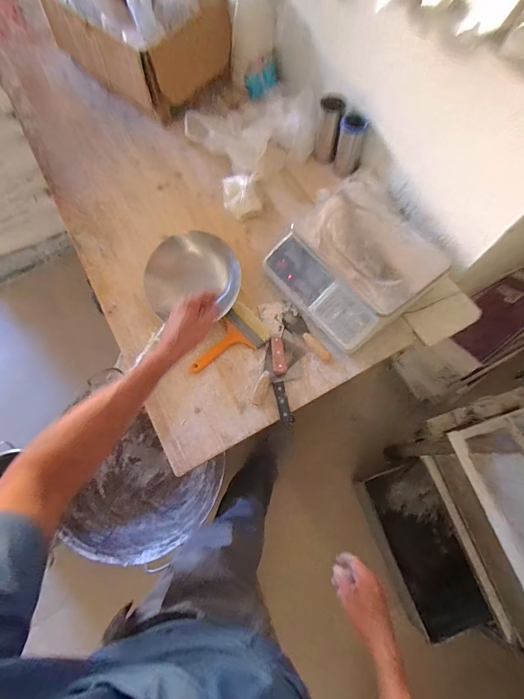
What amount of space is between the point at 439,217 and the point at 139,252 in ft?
2.655

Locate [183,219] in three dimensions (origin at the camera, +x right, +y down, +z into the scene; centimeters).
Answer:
(-22.9, -37.9, 98.8)

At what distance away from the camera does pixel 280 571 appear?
4.760ft

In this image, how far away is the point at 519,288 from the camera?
1.279m

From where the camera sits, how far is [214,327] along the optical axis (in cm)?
85.1

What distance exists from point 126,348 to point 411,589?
1.432 m

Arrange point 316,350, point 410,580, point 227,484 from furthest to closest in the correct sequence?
point 410,580, point 227,484, point 316,350

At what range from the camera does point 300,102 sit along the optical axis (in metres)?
1.006

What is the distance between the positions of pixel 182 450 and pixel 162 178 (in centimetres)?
82.2

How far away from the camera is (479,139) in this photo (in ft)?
2.285

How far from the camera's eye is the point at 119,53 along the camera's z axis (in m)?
0.948

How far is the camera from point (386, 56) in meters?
0.764

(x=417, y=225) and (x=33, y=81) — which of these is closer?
(x=417, y=225)

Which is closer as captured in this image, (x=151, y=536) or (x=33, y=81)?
(x=151, y=536)

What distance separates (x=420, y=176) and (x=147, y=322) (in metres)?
0.784

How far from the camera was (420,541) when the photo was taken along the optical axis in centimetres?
143.1

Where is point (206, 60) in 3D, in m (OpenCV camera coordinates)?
(-0.173, -0.892, 1.045)

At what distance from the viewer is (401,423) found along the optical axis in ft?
4.903

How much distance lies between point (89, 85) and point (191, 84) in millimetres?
451

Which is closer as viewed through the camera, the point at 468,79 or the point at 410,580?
the point at 468,79

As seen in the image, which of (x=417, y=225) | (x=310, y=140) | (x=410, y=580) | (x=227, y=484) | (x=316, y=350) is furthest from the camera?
(x=410, y=580)

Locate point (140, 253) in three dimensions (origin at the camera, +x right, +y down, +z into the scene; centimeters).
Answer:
(-34.9, -27.6, 96.8)

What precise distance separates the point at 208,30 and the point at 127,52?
250mm
